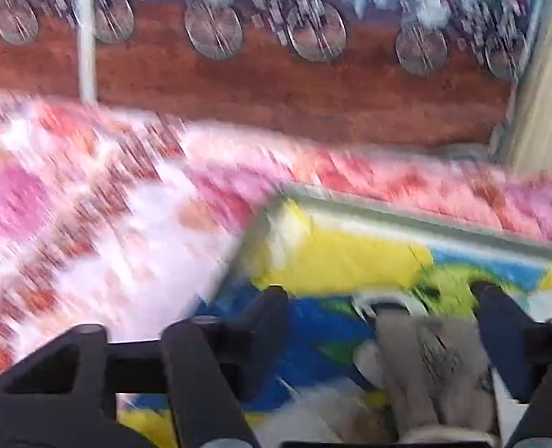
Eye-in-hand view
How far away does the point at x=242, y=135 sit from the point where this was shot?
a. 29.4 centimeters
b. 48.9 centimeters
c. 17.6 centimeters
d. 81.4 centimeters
b. 48.9 centimeters
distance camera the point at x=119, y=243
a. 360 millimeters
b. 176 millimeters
a. 360 millimeters
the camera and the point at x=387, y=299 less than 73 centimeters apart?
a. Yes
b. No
a. Yes
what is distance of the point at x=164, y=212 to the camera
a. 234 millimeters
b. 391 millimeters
b. 391 millimeters
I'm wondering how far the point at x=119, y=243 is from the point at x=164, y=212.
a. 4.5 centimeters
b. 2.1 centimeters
a. 4.5 centimeters
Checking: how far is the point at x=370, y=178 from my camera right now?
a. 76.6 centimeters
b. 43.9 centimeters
b. 43.9 centimeters
